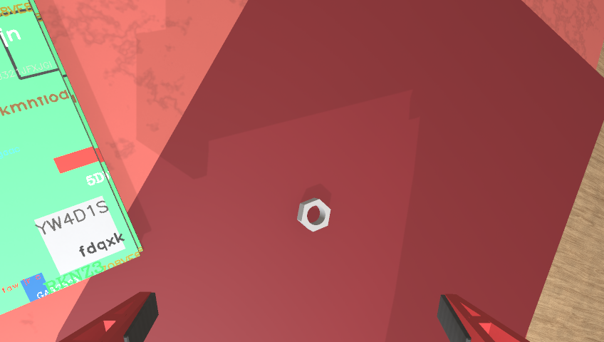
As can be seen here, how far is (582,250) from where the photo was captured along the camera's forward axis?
1306 millimetres

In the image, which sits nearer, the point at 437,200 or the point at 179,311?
the point at 179,311

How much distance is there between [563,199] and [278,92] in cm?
24.0

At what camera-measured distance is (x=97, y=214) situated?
0.148 m

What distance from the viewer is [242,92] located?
17.9 cm

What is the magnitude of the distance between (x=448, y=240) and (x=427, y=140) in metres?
0.070

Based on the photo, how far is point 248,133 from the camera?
180 millimetres

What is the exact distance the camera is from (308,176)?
0.191 m

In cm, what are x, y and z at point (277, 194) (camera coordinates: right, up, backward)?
(-1.4, -1.3, -18.5)

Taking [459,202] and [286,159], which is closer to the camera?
[286,159]

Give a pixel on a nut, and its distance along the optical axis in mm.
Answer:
(321, 218), 189 mm

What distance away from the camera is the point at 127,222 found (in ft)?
0.527

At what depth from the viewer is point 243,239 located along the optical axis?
17.9cm

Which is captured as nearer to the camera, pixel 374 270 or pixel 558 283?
pixel 374 270

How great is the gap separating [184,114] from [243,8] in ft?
0.217

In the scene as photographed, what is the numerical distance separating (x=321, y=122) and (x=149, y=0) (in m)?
0.108

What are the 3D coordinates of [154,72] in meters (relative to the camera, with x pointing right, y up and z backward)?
(-0.074, 0.049, -0.165)

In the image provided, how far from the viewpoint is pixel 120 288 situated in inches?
6.32
